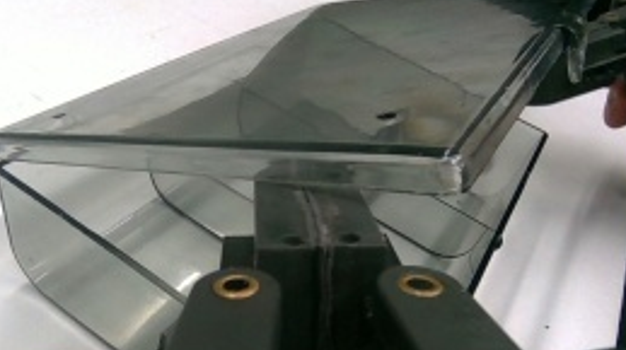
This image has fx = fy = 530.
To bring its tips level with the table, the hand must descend 73 millimetres.
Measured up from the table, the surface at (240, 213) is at 0 millimetres.
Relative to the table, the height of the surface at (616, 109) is 55 millimetres.
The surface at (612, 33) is 89 millimetres above the table.
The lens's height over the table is 144 millimetres.
